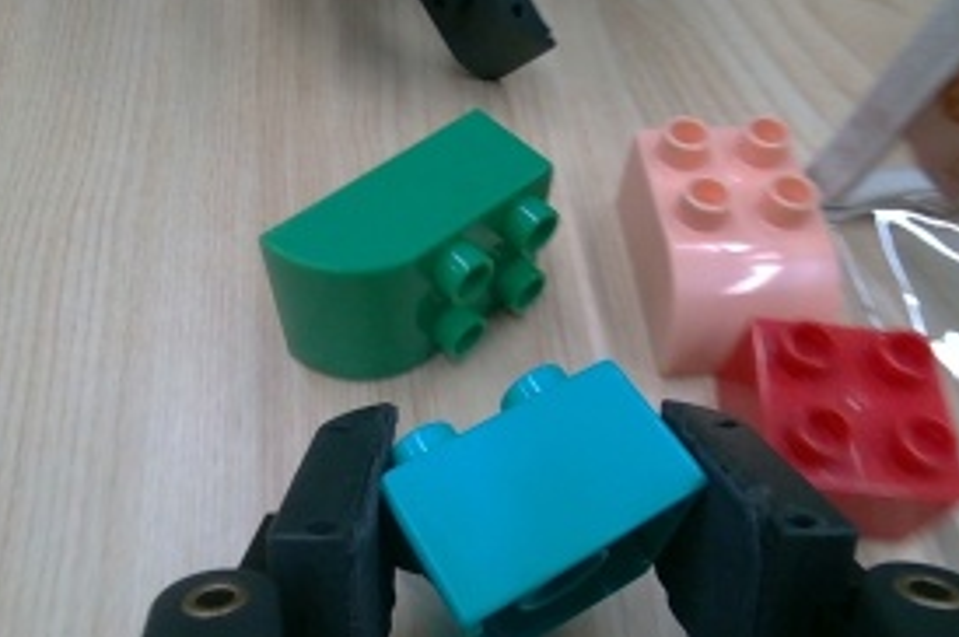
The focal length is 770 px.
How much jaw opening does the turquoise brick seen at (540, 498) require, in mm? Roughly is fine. 30
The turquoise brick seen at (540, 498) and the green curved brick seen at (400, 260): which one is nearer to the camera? turquoise brick
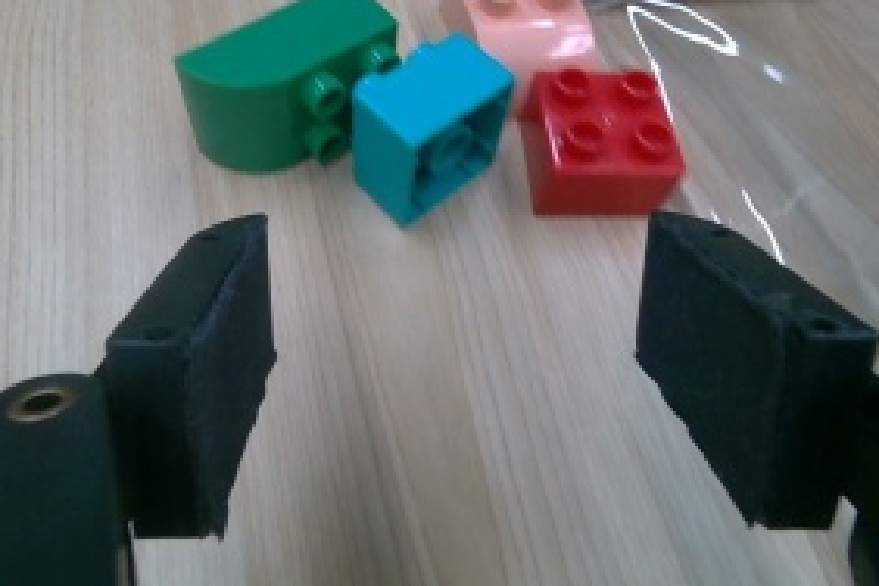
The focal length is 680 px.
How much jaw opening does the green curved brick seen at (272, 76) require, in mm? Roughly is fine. 50
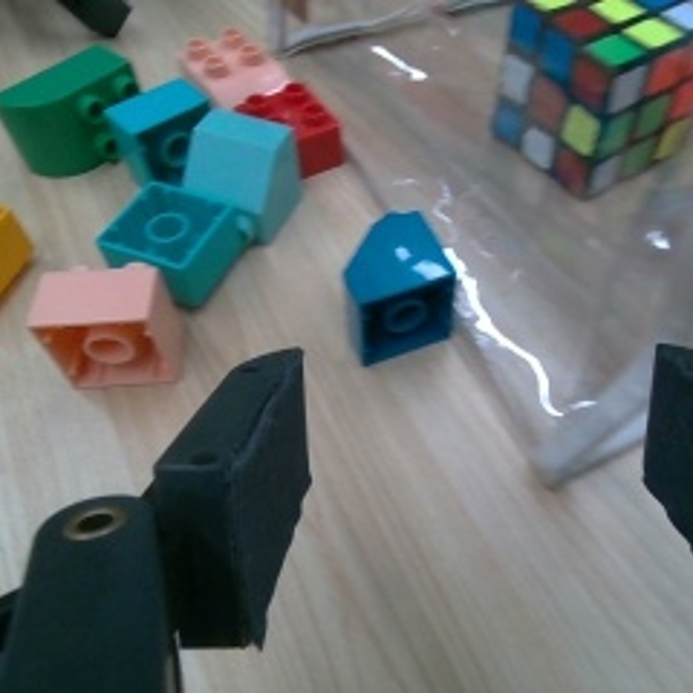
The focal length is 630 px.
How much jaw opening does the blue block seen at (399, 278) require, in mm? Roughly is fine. 30
